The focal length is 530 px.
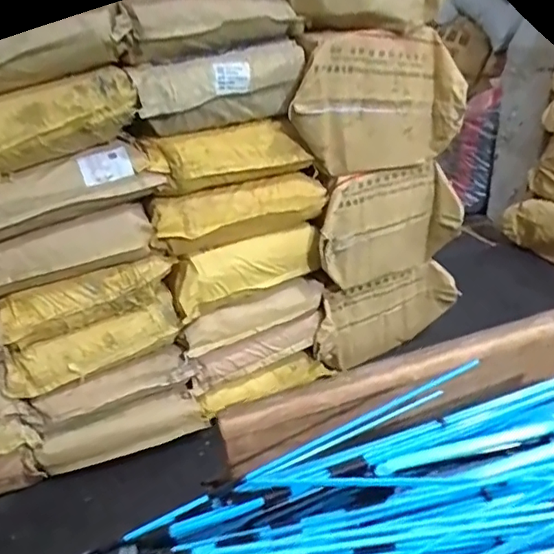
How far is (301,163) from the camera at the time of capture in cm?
124.2

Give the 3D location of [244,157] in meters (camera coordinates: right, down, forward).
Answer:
(-0.074, -0.272, 1.213)

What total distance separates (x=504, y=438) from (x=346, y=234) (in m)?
1.069

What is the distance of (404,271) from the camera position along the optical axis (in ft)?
4.938

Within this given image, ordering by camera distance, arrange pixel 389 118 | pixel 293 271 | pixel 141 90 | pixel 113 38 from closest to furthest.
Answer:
pixel 113 38
pixel 141 90
pixel 389 118
pixel 293 271

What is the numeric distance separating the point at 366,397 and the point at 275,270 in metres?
1.037

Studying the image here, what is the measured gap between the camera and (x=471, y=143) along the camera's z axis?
224.2 cm

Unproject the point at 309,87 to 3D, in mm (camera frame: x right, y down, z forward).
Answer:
(70, -406, 1145)

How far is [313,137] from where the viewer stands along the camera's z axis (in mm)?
1186

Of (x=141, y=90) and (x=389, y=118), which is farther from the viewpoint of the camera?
(x=389, y=118)

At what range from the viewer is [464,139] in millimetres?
2245

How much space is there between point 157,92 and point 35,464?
3.001ft

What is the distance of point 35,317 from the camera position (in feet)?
3.847

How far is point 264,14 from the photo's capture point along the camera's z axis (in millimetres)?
1135

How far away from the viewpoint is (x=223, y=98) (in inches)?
44.51

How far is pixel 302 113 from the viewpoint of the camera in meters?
1.128

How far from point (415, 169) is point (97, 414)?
39.09 inches

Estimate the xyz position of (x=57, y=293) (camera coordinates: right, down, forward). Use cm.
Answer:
(-48.2, 3.7, 117.3)

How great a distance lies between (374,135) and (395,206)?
213 millimetres

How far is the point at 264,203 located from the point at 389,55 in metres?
0.428

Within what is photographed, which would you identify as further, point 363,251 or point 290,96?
point 363,251

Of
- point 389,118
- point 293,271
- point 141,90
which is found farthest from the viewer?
point 293,271

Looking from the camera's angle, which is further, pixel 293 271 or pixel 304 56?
pixel 293 271
